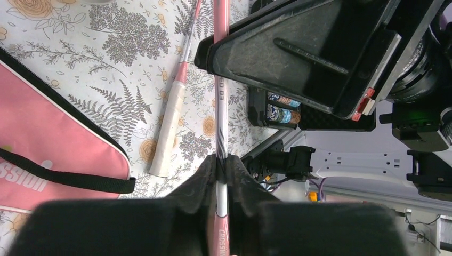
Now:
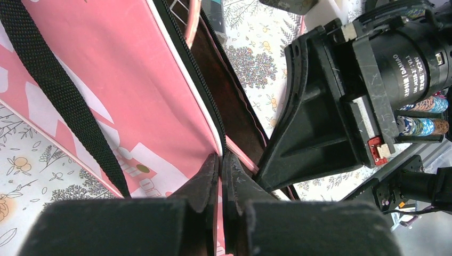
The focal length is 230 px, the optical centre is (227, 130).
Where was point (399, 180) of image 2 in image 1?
[266, 157]
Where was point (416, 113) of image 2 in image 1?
[280, 104]
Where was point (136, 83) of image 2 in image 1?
out of view
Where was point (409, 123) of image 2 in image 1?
[274, 110]
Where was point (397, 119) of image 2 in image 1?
[267, 106]
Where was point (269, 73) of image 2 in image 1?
[162, 46]
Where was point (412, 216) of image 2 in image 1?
[274, 186]
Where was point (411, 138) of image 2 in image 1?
[276, 124]
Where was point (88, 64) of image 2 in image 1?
out of view
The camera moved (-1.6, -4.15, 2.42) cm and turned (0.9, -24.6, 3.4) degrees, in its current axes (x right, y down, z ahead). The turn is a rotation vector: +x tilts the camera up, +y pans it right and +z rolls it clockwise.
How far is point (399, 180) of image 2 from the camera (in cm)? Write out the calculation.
Match in image 1: (266, 157)
Lens distortion: small
Corrected for the turn = (266, 157) rotated by (-0.9, 24.6, -3.4) degrees = (386, 160)
Parallax in y = 160 - 180 = -20 px
Pixels from centre = 160 - 130 = 30 px
Depth = (focal length × move down - pixels from centre × move ahead) / parallax = (230 × (-4.15) - 30 × 2.42) / (-20) = (-954.5 - 72.6) / (-20) = -1027.1 / (-20) = 51.4 cm
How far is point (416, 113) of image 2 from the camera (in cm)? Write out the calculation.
Match in image 1: (280, 104)
Lens distortion: small
Corrected for the turn = (280, 104) rotated by (-0.9, 24.6, -3.4) degrees = (401, 95)
Parallax in y = 95 - 113 = -18 px
Pixels from centre = 95 - 130 = -35 px
Depth = (focal length × move down - pixels from centre × move ahead) / parallax = (230 × (-4.15) - (-35) × 2.42) / (-18) = (-954.5 - (-84.7)) / (-18) = -869.8 / (-18) = 48.3 cm
